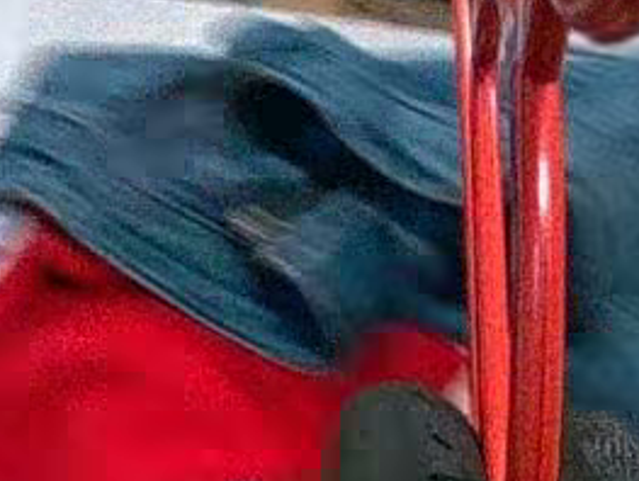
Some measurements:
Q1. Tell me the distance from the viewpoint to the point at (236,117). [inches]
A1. 12.8 in.

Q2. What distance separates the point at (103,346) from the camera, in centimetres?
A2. 28.6 cm.

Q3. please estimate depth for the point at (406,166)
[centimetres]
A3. 28.1 cm.

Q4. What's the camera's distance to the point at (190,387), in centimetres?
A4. 27.8 cm.

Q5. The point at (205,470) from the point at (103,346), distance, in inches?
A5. 2.1 in.

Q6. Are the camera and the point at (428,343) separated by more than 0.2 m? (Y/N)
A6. Y.

